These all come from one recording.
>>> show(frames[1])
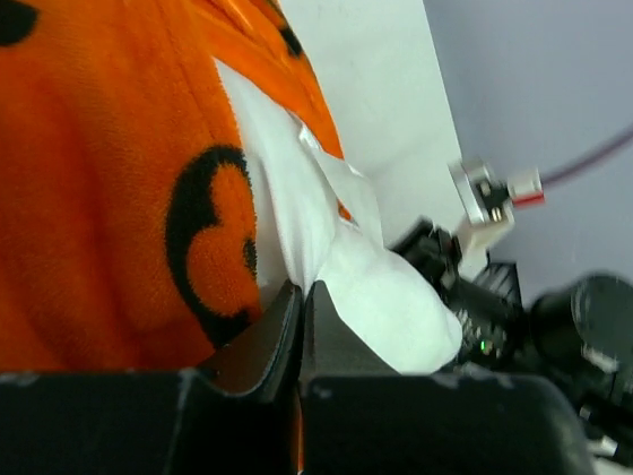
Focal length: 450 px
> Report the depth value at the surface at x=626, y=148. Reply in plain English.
The estimated depth of the surface at x=626, y=148 from the camera is 54.0 centimetres.
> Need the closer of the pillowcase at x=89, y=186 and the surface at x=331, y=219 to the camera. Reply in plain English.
Between the surface at x=331, y=219 and the pillowcase at x=89, y=186, the nearer to the camera turns out to be the pillowcase at x=89, y=186.
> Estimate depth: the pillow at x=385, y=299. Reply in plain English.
The photo places the pillow at x=385, y=299 at a depth of 16.9 centimetres.
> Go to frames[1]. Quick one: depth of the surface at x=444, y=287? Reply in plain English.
Along the camera's viewing axis, the surface at x=444, y=287 is 26.8 centimetres out.
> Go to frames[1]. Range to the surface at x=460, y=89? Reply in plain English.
The surface at x=460, y=89 appears at a camera distance of 64.4 centimetres.
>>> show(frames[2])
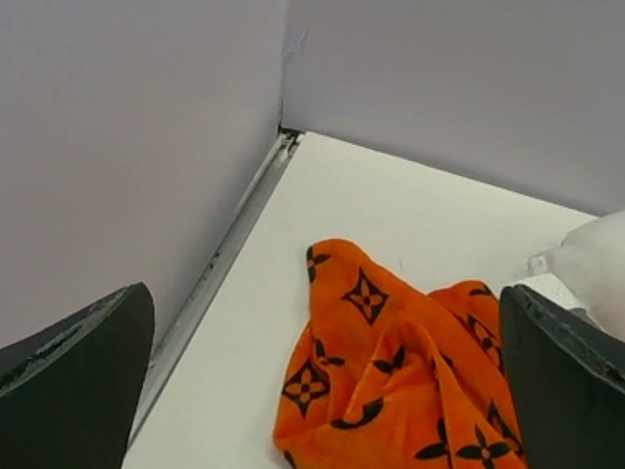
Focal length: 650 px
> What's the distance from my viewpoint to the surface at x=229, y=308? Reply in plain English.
The photo places the surface at x=229, y=308 at a depth of 74.1 centimetres.
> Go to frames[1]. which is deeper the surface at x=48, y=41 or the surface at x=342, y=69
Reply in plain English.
Seen from the camera, of the surface at x=48, y=41 and the surface at x=342, y=69 the further one is the surface at x=342, y=69.
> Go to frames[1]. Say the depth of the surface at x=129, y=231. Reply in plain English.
From the lens, the surface at x=129, y=231 is about 11.4 centimetres away.
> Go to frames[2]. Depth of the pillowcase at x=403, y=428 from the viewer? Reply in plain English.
Seen from the camera, the pillowcase at x=403, y=428 lies at a depth of 57.2 centimetres.
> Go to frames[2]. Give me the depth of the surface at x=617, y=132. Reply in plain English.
Relative to the camera, the surface at x=617, y=132 sits at a depth of 77.8 centimetres.
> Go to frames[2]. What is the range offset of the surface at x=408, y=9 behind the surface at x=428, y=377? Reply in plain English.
The distance from the camera to the surface at x=408, y=9 minus the distance to the surface at x=428, y=377 comes out to 15.7 centimetres.
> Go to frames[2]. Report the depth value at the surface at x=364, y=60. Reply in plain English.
The surface at x=364, y=60 is at a depth of 83.1 centimetres.
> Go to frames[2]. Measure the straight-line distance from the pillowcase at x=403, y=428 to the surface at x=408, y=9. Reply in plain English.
The straight-line distance between the pillowcase at x=403, y=428 and the surface at x=408, y=9 is 47.7 centimetres.
